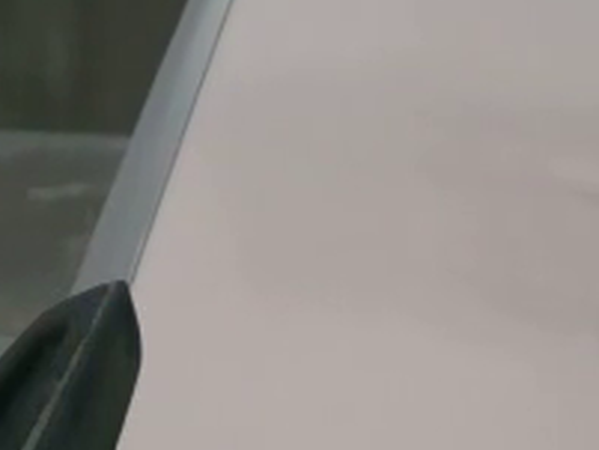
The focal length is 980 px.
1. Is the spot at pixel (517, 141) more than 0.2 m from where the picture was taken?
Yes
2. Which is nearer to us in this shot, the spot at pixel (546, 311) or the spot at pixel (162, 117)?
spot at pixel (546, 311)
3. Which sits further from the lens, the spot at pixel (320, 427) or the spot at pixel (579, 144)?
spot at pixel (579, 144)
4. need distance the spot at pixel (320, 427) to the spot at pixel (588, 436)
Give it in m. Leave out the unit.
0.089
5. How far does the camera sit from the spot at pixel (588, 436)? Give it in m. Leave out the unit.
0.306
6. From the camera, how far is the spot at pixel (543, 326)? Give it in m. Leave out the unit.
0.336
